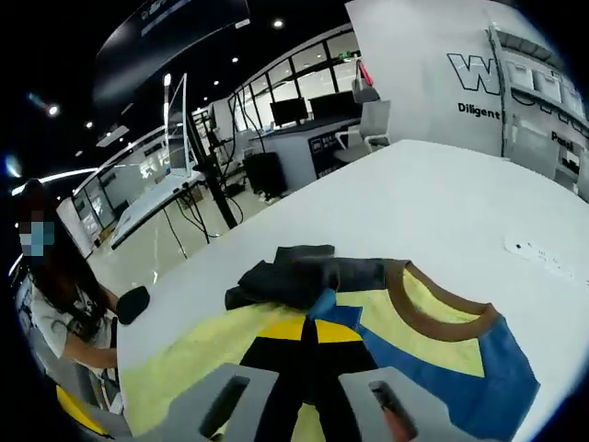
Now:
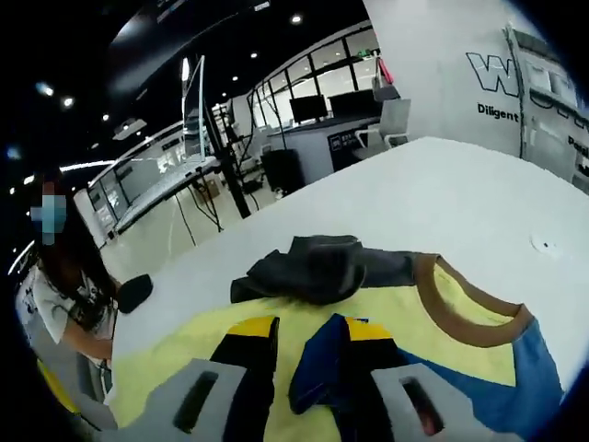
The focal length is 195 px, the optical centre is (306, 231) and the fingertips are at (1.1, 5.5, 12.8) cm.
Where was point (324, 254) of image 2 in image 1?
[304, 266]
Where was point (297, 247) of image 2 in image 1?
[281, 257]
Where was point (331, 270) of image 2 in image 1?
[311, 279]
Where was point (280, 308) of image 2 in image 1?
[269, 312]
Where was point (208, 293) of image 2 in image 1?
[204, 302]
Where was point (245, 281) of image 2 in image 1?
[237, 290]
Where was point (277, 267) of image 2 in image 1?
[264, 277]
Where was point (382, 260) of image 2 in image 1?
[356, 267]
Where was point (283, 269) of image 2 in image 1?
[270, 278]
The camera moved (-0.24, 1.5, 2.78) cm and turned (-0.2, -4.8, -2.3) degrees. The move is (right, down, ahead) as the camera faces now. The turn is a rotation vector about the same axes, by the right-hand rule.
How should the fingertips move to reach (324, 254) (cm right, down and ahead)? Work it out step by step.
In image 1: (304, 266)
Lens distortion: small
Corrected for the turn = (304, 266) rotated by (0.2, 4.8, 2.3) degrees = (319, 266)
Shift in y = 266 − 254 = 12 px
Pixels from centre = 266 − 231 = 35 px
Depth = (focal length × move down − pixels from centre × move ahead) ÷ shift = (195 × 1.5 − 35 × 2.78) ÷ 12 = (292.5 − 97.3) ÷ 12 = 195.2 ÷ 12 = 16.3 cm
Right of the camera = (x − centre x) × depth ÷ focal length = (324 − 306) × 16.3 ÷ 195 = 1.5 cm
Down from the camera = (y − centre y) × depth ÷ focal length = (254 − 231) × 16.3 ÷ 195 = 1.9 cm
Offset = (right, down, depth) − fingertips = (1.5, 1.9, 16.3) − (1.1, 5.5, 12.8) = (0.4, -3.6, 3.5) cm
Would closing now pinch that exact spot? no
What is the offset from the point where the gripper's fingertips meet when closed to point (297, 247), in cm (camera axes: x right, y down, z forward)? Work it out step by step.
In image 1: (281, 257)
Lens distortion: small
Corrected for the turn = (281, 257) rotated by (0.2, 4.8, 2.3) degrees = (296, 255)
Shift in y = 255 − 247 = 8 px, too small to triangulate
Depth ≈ 24.6 cm
Right of the camera ≈ -1.0 cm
Down from the camera ≈ 2.1 cm
Offset = (right, down, depth) − fingertips = (-1.0, 2.1, 24.6) − (1.1, 5.5, 12.8) = (-2.1, -3.4, 11.8) cm
Would closing now pinch that exact spot? no
